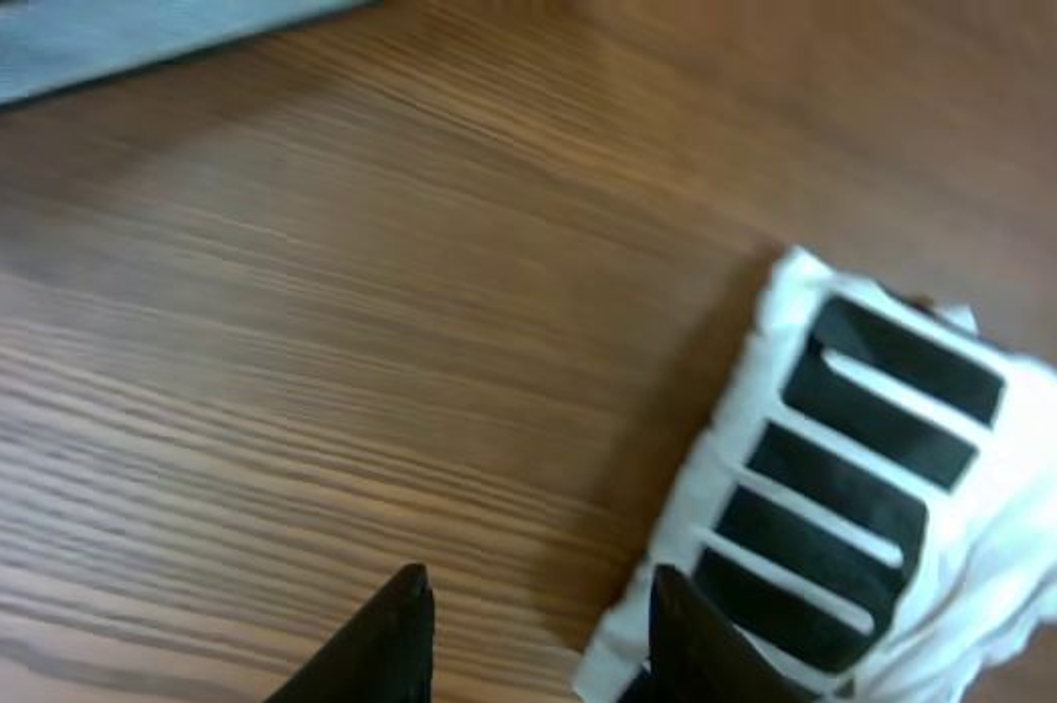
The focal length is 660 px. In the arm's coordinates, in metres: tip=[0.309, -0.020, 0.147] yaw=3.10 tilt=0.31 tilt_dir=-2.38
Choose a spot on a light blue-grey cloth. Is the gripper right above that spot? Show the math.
Light blue-grey cloth: pixel (61, 51)
Where the gripper would land: (452, 356)
Offset right in the image ≈ -0.116 m
Offset up in the image ≈ 0.101 m
Image right, in the arm's axes = (cos(yaw), sin(yaw)) = (cos(3.10), sin(3.10)) = (-0.999, 0.042)
Image up, in the arm's axes = (-sin(yaw), cos(yaw)) = (-0.042, -0.999)
Move = offset right × image right + offset up × image up = -0.116 × (-0.999, 0.042) + 0.101 × (-0.042, -0.999) = (0.112, -0.106) m
New position = tip + move = (0.309, -0.020) + (0.112, -0.106) = (0.421, -0.126) m
Length of the move = √(0.112² + (-0.106)²) = 0.154 m
Lined up (within 0.02 m)? 0.154 ≥ 0.02, so no
